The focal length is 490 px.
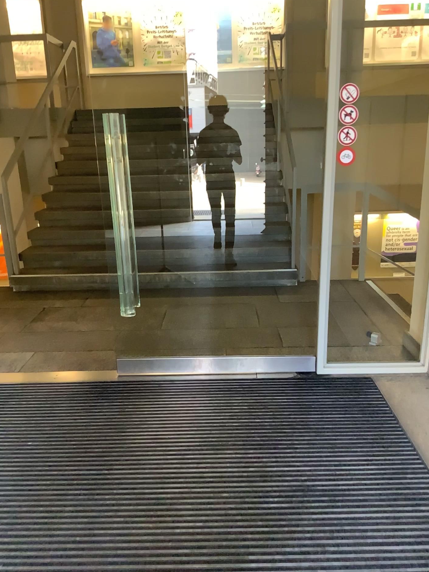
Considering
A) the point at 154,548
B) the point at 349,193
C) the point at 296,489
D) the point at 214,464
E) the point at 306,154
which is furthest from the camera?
the point at 349,193

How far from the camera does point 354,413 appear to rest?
2.55 m

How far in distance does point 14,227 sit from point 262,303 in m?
2.49

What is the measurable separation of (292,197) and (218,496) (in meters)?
3.20

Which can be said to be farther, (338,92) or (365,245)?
(365,245)

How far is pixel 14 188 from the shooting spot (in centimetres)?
464

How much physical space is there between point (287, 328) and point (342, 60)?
1886mm

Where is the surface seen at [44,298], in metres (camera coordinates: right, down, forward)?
(-1.57, 0.12, 4.52)

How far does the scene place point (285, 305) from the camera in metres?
4.18

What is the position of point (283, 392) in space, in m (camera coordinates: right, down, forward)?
(0.39, 0.61, 2.80)

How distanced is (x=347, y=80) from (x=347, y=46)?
17cm

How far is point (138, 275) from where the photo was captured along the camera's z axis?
4821mm

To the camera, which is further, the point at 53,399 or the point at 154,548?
the point at 53,399

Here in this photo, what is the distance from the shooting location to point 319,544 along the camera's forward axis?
69.2 inches

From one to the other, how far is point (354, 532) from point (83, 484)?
1115 millimetres

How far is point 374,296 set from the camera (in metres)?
4.36

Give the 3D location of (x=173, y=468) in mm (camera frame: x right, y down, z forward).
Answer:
(-184, 813, 2184)

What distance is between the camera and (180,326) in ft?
12.2

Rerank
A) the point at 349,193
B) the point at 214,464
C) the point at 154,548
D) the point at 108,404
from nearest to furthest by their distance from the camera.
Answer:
the point at 154,548 → the point at 214,464 → the point at 108,404 → the point at 349,193

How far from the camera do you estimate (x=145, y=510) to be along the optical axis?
195 centimetres

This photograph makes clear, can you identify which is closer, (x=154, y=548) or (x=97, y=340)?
(x=154, y=548)

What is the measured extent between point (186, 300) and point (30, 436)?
2090 mm

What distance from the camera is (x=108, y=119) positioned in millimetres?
2606
